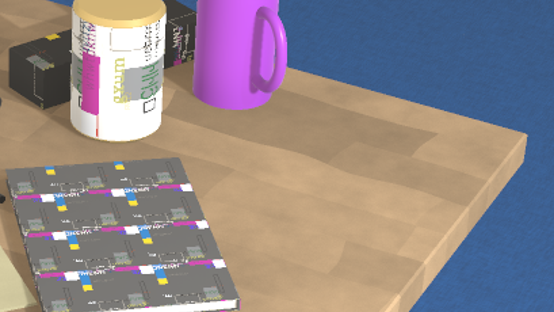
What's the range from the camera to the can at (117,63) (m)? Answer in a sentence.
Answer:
The depth of the can at (117,63) is 1.53 meters.
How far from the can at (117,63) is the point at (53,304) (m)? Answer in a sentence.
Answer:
A straight line from the point at (53,304) to the can at (117,63) would be 0.25 meters long.
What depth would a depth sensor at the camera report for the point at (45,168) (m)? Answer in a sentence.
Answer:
The point at (45,168) appears at a camera distance of 1.51 meters.
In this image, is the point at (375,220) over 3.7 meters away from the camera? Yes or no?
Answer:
No.
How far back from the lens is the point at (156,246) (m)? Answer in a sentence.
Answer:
The camera is separated from the point at (156,246) by 1.43 meters.
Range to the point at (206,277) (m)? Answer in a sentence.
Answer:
The depth of the point at (206,277) is 1.39 meters.
